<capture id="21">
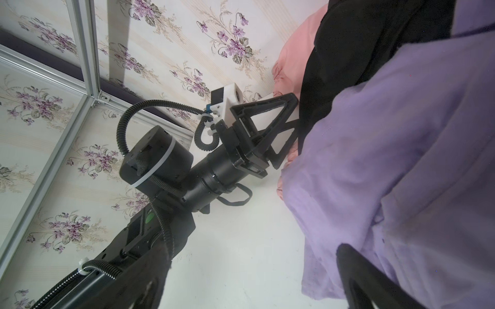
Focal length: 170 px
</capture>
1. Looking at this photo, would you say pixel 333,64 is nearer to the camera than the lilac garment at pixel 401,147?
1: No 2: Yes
1
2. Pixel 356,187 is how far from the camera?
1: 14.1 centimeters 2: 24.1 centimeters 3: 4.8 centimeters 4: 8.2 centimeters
1
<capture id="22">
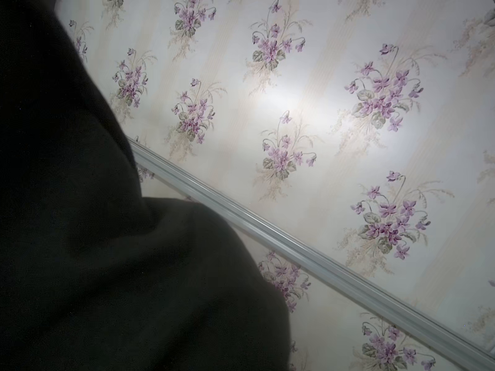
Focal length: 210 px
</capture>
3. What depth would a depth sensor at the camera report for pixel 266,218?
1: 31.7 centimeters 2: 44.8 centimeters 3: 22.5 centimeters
2
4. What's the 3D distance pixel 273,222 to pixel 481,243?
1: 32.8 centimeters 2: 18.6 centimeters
1
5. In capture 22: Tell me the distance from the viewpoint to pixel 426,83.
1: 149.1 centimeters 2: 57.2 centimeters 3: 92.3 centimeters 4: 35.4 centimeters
4
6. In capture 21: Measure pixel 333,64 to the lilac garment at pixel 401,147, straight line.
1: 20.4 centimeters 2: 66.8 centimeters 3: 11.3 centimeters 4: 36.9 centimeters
3
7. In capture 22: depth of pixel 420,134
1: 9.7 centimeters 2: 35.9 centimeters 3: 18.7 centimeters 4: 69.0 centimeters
2
